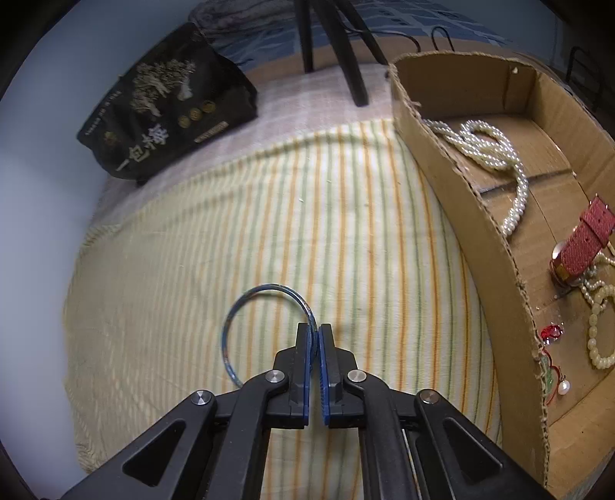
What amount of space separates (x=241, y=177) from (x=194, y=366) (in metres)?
0.160

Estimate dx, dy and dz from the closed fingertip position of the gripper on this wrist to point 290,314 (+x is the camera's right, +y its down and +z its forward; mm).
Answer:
(-13, -8, 12)

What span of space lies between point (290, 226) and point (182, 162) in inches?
8.04

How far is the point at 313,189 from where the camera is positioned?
0.164 metres

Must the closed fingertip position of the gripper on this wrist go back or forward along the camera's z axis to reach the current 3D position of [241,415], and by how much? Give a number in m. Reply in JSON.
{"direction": "back", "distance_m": 0.070}

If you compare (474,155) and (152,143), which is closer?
(474,155)

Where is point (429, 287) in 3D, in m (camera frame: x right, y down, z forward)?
(0.067, 0.011, 0.119)

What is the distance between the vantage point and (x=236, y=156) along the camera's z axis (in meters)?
0.212

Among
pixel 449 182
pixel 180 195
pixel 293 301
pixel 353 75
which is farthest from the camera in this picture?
pixel 180 195

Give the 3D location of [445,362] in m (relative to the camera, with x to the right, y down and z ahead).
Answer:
(0.072, 0.050, 0.103)

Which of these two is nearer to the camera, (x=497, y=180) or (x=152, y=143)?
(x=497, y=180)

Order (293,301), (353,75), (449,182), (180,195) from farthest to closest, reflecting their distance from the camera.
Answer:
(180,195) → (353,75) → (293,301) → (449,182)

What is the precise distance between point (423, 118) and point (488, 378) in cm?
18.5

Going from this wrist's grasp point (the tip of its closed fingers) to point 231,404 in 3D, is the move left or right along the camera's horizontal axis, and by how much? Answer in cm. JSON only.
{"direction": "left", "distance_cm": 2.8}

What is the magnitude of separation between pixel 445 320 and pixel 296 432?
0.107 metres

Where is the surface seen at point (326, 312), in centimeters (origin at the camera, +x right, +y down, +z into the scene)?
(1.0, 2.6, 13.4)

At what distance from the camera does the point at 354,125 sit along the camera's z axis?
0.168m

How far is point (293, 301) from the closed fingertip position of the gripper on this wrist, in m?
0.024

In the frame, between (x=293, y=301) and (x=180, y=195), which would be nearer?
(x=293, y=301)

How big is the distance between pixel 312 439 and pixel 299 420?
6.7 cm

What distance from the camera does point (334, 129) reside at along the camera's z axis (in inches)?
6.69

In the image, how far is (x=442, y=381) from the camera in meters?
0.101

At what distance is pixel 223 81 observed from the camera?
0.589ft

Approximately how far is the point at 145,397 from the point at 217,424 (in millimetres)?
173

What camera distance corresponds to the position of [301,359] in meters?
0.093

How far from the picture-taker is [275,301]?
147 mm

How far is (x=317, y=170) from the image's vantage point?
0.550ft
